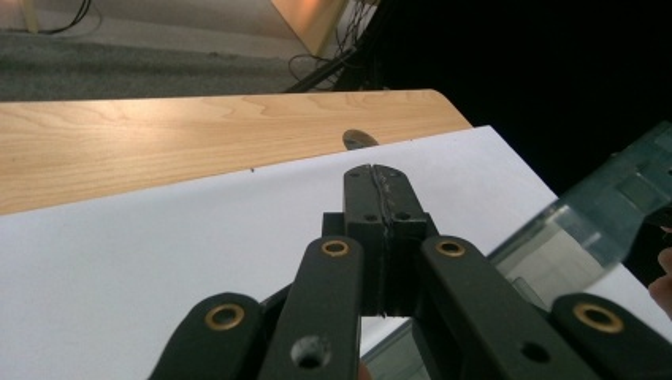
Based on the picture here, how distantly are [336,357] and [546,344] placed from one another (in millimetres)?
29

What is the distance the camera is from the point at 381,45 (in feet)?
4.543

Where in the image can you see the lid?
(601, 214)

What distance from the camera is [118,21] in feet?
4.475

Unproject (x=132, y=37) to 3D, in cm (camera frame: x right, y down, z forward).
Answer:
(-80.5, -60.4, 134.7)

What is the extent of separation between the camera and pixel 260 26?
1.810 meters

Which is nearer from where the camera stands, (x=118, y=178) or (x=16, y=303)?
(x=16, y=303)

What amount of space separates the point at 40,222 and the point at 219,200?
92mm

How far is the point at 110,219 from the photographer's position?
0.622ft

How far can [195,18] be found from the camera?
1.603 meters

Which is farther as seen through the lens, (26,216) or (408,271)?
(26,216)

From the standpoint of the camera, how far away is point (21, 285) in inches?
6.11

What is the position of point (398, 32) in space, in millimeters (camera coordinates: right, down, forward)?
(244, -617, 1341)

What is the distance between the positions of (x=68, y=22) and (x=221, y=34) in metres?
0.584

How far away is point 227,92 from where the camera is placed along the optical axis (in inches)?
54.93

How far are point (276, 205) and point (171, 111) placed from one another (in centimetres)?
12.7

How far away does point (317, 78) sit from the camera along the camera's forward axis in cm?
145.8

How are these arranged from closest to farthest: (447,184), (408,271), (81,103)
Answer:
(408,271) < (81,103) < (447,184)
